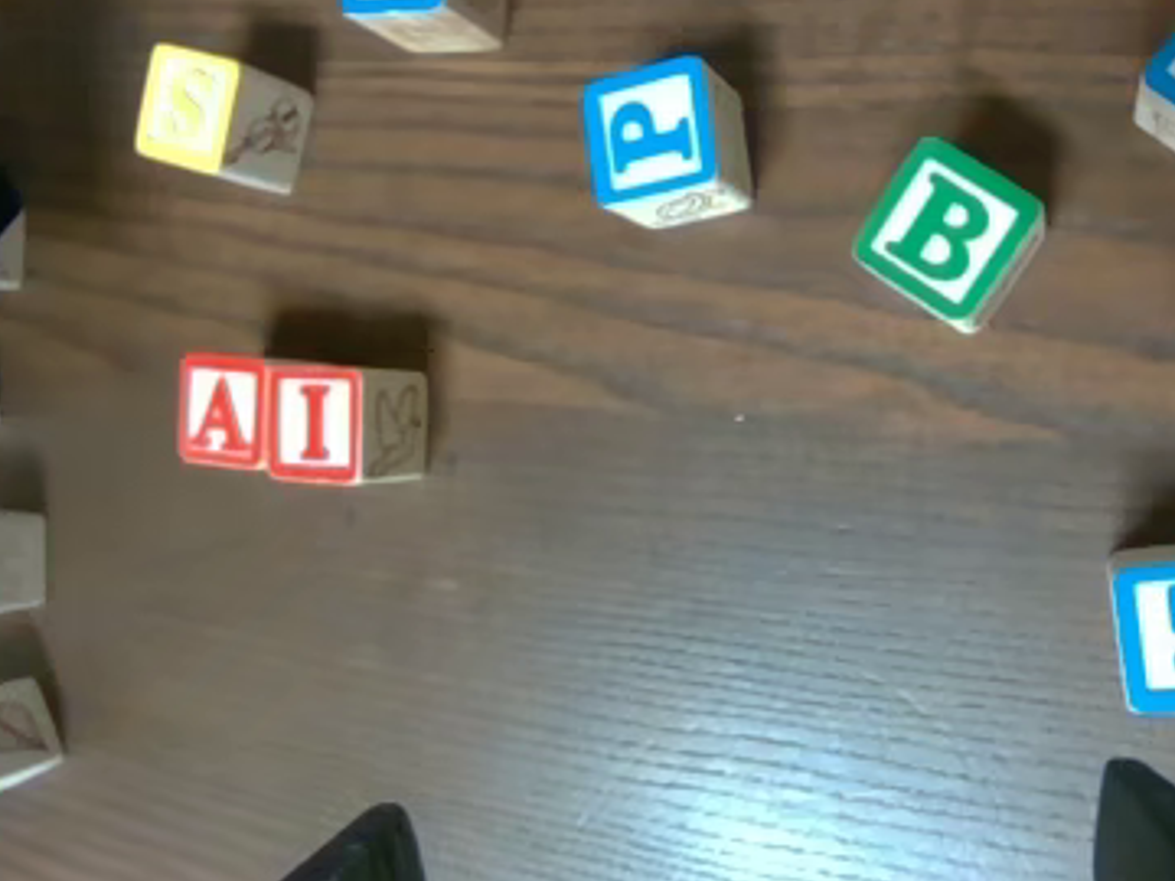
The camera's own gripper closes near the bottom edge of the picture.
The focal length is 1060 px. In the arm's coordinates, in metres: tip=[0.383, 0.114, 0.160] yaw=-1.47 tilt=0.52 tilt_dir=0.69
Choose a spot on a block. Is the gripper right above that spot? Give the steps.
Block: pixel (226, 419)
Where the gripper would land: (940, 628)
Gap right in the image ≈ -0.184 m
Gap up in the image ≈ 0.050 m
Image right, in the arm's axes = (cos(yaw), sin(yaw)) = (cos(-1.47), sin(-1.47)) = (0.101, -0.995)
Image up, in the arm's axes = (-sin(yaw), cos(yaw)) = (0.995, 0.101)
Move = gap right × image right + gap up × image up = -0.184 × (0.101, -0.995) + 0.050 × (0.995, 0.101) = (0.031, 0.188) m
New position = tip + move = (0.383, 0.114) + (0.031, 0.188) = (0.414, 0.302) m
Length of the move = √(0.031² + 0.188²) = 0.191 m
Lined up (within 0.02 m)? 0.191 ≥ 0.02, so no
